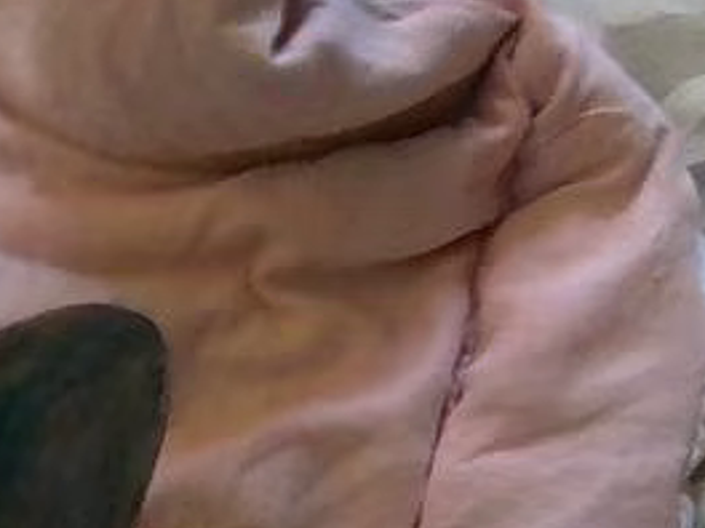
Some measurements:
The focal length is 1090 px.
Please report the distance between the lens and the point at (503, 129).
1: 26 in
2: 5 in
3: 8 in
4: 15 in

3

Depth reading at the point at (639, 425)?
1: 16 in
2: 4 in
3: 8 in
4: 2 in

3

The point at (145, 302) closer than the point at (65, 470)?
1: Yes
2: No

2

